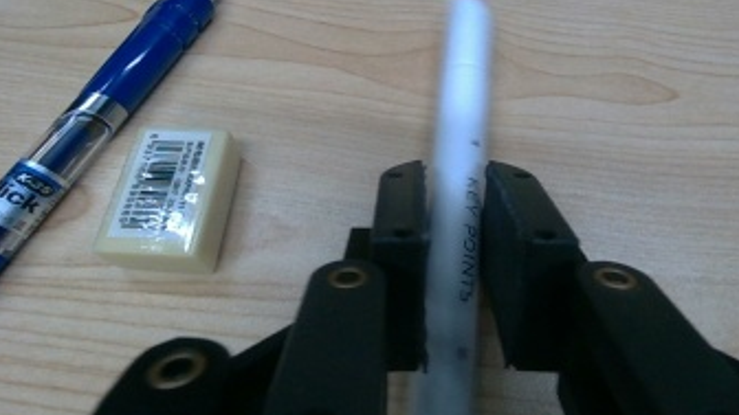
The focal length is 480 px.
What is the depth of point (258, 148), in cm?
12.5
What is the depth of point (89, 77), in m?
0.14
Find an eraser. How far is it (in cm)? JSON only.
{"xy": [168, 198], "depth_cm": 10.3}
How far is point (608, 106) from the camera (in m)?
0.13
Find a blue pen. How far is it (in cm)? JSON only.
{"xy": [93, 113], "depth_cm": 12.0}
